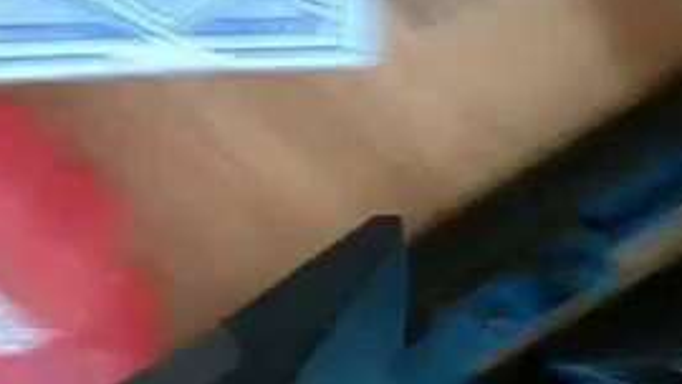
quick check: pixel <203, 309> or pixel <241, 1> closer to cam?
(a) pixel <241, 1>
(b) pixel <203, 309>
-> a
Depth reading at pixel <483, 233>?
(a) 5.6 centimetres
(b) 11.6 centimetres
(c) 16.7 centimetres
(d) 8.1 centimetres
-> c
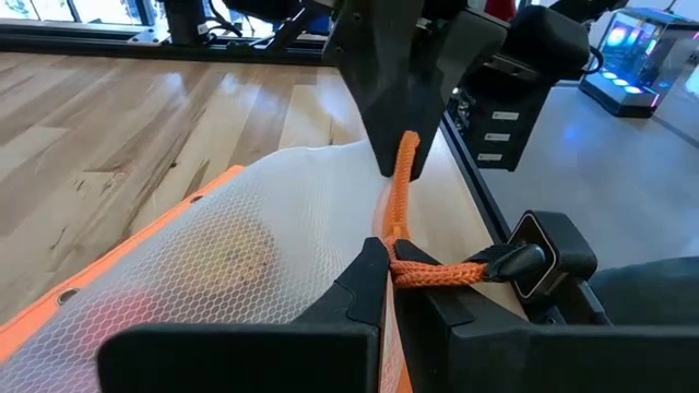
quick check: pixel <291, 225> or pixel <236, 33> closer to cam?
(a) pixel <236, 33>
(b) pixel <291, 225>
-> b
Depth reading at pixel <180, 179>?
(a) 18.9 centimetres
(b) 32.3 centimetres
-> b
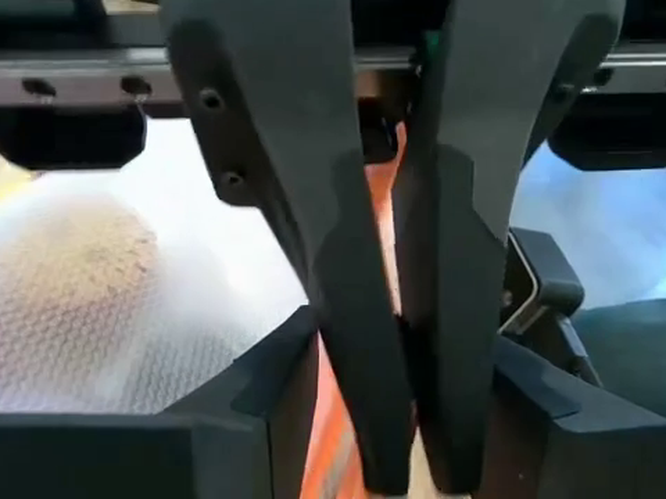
quick check: pixel <368, 463> or pixel <618, 221> closer to cam?
(a) pixel <368, 463>
(b) pixel <618, 221>
-> a
Depth reading at pixel <262, 322>?
(a) 33.4 centimetres
(b) 18.7 centimetres
(c) 10.4 centimetres
-> b
